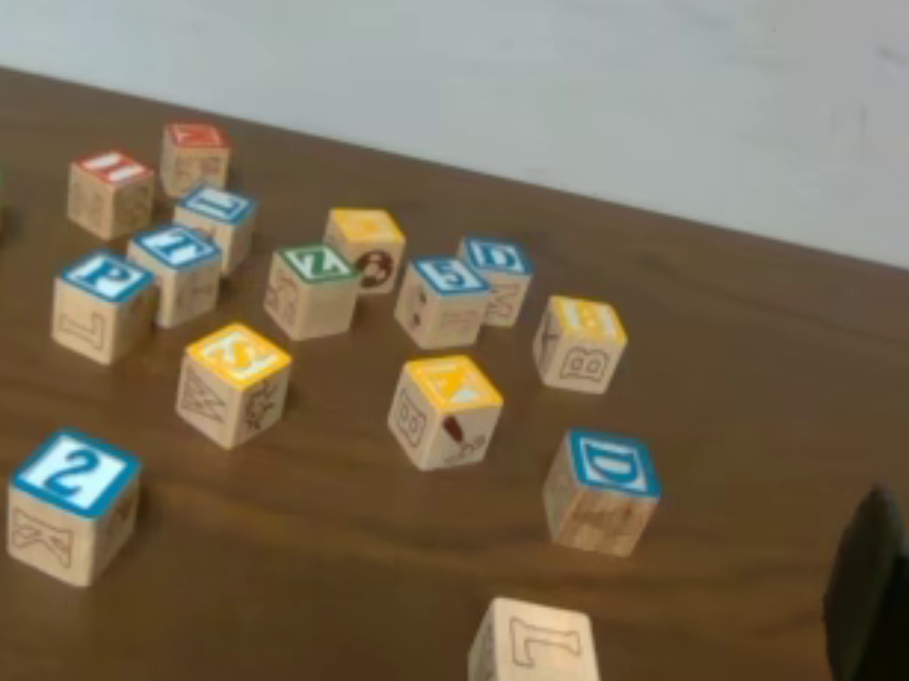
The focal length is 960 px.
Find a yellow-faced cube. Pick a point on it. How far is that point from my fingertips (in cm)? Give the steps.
Where the fingertips would meet: pixel (335, 639), depth ≈ 9.5 cm
Yellow-faced cube: pixel (238, 368), depth ≈ 34.9 cm
Ahead = object depth − fingertip depth = 34.9 − 9.5 = 25.4 cm
Right of the fingertips ≈ -3.6 cm
Down from the fingertips ≈ -0.5 cm
Total distance = √(ahead² + right² + down²) = √(25.4² + (-3.6)² + (-0.5)²) = 25.7 cm
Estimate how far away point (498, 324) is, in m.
0.467
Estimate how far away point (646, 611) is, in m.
0.333
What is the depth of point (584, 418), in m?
0.421
